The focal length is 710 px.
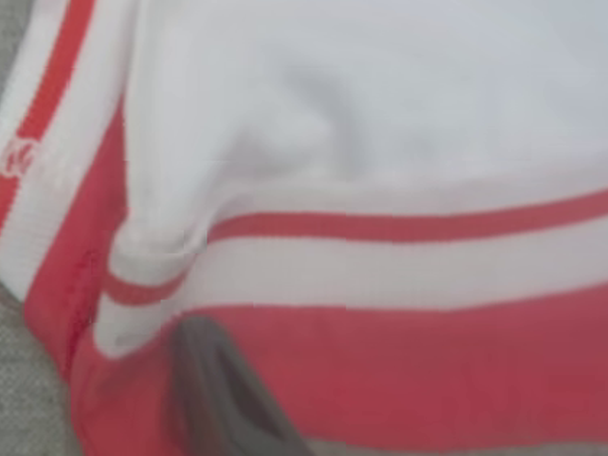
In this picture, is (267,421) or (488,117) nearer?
(267,421)

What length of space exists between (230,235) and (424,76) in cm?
3.9

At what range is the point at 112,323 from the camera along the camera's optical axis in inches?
3.64

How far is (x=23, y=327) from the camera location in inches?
3.75

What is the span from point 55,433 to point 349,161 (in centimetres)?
5.8

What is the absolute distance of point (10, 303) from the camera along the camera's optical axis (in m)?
0.10

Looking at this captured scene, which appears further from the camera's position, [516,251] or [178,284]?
[516,251]

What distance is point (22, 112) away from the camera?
9.7 centimetres

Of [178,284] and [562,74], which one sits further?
[562,74]

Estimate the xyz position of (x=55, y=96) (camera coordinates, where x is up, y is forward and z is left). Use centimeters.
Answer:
(1.9, 9.8, 3.4)

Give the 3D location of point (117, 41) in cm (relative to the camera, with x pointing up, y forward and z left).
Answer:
(2.8, 10.2, 2.6)

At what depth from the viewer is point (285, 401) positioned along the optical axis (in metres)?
0.11

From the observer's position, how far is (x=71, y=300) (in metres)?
0.09

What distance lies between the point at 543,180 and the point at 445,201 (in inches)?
0.64

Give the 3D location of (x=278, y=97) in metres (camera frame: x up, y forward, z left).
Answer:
(0.019, 0.108, 0.004)

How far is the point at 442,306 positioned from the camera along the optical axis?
0.380 ft

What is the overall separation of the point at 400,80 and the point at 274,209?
28mm

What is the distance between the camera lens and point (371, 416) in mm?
113

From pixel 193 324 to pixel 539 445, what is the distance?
0.06m

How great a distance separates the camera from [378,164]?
11.3cm
